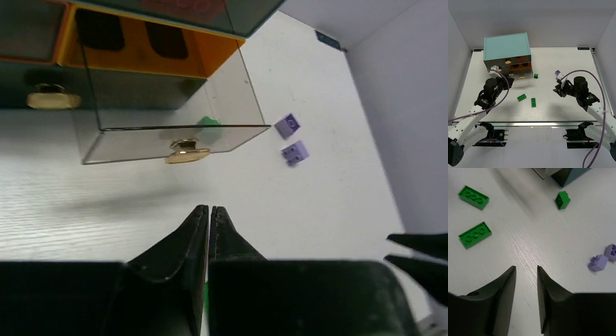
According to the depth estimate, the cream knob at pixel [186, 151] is 26.2 centimeters from the camera.
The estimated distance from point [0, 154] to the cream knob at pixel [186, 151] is 18.3 centimeters.
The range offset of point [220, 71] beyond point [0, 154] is 5.5 centimeters.
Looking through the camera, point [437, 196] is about 69.5 centimeters away.
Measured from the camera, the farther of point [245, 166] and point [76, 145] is point [245, 166].
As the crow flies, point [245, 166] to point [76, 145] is 23.9 centimeters.
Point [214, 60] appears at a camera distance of 34.7 centimeters.
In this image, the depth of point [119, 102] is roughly 35.6 centimeters.
